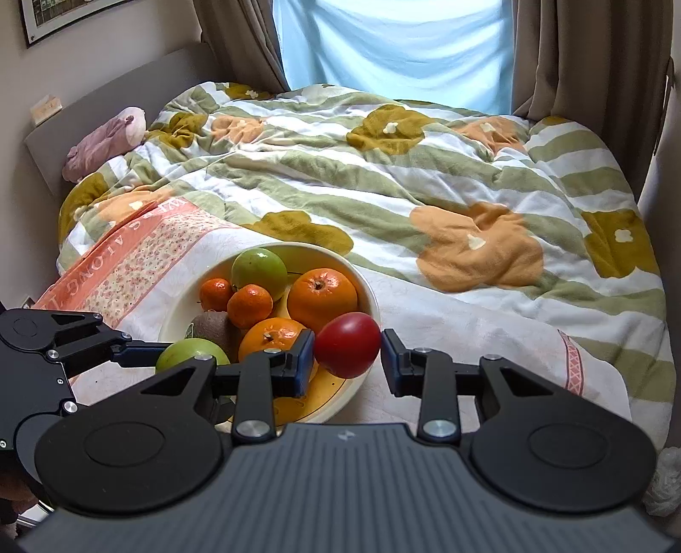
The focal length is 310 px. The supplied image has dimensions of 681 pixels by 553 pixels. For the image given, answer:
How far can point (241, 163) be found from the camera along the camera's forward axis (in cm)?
91.1

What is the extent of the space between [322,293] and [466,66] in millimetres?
1311

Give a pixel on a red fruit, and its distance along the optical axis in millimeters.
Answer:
(347,345), 128 millimeters

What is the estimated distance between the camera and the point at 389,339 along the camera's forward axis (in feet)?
0.403

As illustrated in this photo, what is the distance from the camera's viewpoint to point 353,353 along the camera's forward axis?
12.8 centimetres

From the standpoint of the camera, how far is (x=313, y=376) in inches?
9.54

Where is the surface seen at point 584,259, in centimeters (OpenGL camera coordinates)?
(47.2, 0.5, -49.5)

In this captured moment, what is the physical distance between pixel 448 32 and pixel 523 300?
1.166 metres

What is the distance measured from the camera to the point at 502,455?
0.148ft

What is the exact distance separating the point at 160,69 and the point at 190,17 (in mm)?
416

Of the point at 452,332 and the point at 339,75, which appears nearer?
the point at 452,332

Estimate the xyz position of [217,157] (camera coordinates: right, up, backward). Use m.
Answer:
(-0.433, 0.358, -0.988)

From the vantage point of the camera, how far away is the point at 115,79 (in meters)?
0.971

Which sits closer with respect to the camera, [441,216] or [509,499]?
[509,499]

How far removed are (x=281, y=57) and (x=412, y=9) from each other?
716 mm

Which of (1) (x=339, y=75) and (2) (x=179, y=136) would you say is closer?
(2) (x=179, y=136)

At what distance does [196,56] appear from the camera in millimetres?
1287

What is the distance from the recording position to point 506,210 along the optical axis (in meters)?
0.619
